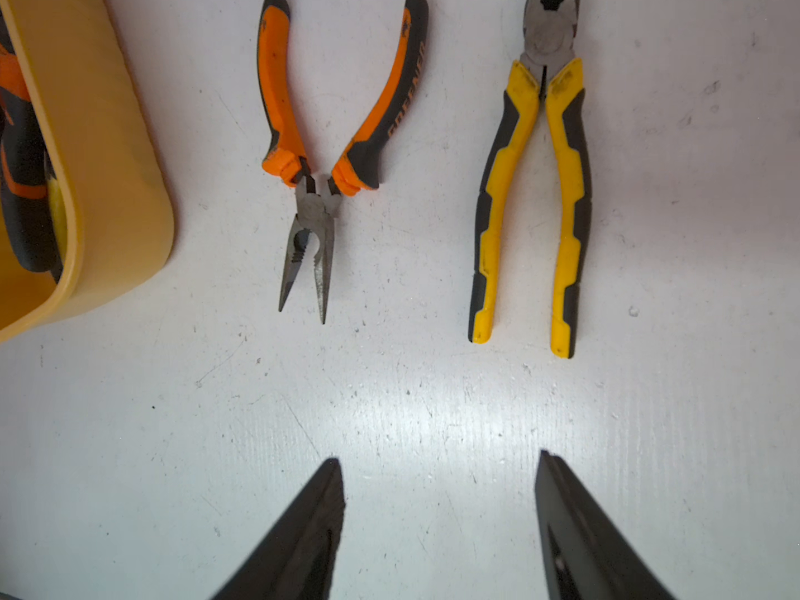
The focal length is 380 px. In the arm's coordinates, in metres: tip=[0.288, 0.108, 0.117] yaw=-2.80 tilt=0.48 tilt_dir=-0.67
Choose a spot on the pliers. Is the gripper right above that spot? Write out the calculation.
Pliers: at (353, 175)
Spot straight below the gripper: (507, 353)
Error right in the image ≈ -0.077 m
Error up in the image ≈ 0.087 m
Image right, in the arm's axes = (cos(yaw), sin(yaw)) = (cos(-2.80), sin(-2.80)) = (-0.942, -0.335)
Image up, in the arm's axes = (-sin(yaw), cos(yaw)) = (0.335, -0.942)
Move = error right · image right + error up · image up = -0.077 · (-0.942, -0.335) + 0.087 · (0.335, -0.942) = (0.102, -0.056) m
Goal = tip + move = (0.288, 0.108) + (0.102, -0.056) = (0.390, 0.052) m
Distance to move = √(0.102² + (-0.056)²) = 0.116 m
Lined up (within 0.02 m)? 0.116 ≥ 0.02, so no
